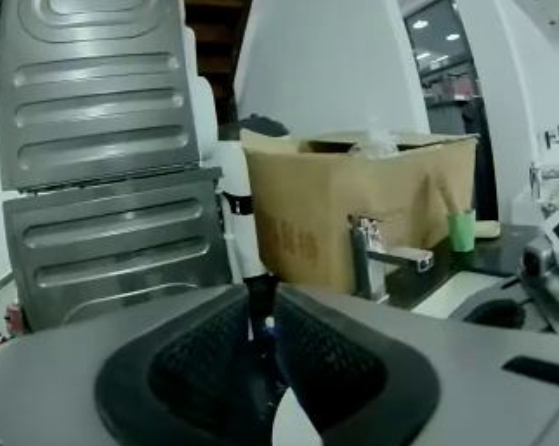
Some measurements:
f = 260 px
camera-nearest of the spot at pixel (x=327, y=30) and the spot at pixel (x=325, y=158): the spot at pixel (x=325, y=158)
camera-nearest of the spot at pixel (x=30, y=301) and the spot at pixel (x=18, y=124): the spot at pixel (x=18, y=124)
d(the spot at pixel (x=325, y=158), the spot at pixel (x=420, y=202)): 25.4 centimetres
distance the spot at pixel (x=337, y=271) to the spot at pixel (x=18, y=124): 78.2 centimetres
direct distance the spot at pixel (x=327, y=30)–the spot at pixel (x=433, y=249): 111.6 centimetres
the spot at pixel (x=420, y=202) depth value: 58.5 centimetres
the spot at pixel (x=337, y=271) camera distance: 61.0 centimetres
